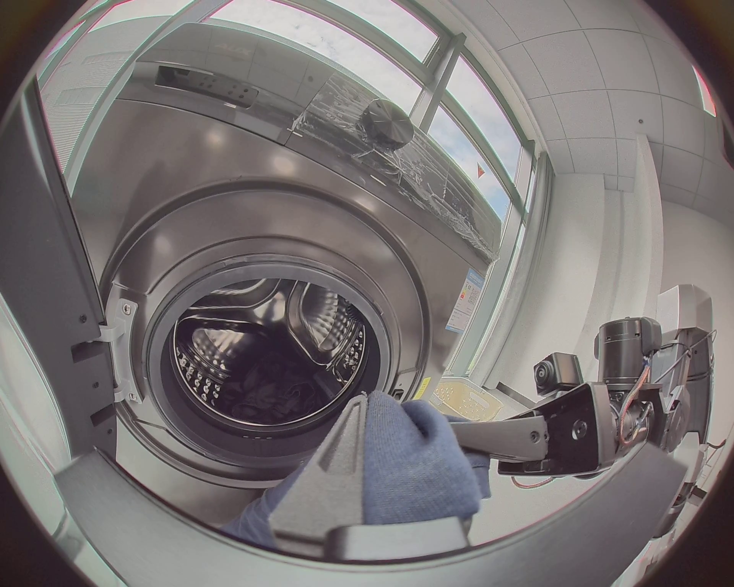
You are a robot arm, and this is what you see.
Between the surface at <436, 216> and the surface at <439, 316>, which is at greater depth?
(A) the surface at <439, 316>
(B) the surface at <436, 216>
(A) the surface at <439, 316>
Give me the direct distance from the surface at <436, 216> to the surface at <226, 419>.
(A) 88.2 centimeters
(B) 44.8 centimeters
(B) 44.8 centimeters
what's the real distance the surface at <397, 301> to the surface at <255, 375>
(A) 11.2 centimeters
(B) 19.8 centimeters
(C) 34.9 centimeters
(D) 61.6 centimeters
(C) 34.9 centimeters
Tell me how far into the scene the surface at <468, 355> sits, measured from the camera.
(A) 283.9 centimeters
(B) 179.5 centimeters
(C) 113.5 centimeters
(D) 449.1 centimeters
(B) 179.5 centimeters
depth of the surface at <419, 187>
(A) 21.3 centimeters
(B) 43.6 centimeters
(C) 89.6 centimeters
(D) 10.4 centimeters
(A) 21.3 centimeters
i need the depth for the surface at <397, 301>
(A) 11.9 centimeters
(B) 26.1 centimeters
(B) 26.1 centimeters
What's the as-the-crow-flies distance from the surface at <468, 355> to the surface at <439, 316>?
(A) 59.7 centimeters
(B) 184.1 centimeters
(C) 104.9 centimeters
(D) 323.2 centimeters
(B) 184.1 centimeters
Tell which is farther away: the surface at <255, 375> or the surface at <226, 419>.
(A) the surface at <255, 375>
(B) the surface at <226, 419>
(A) the surface at <255, 375>
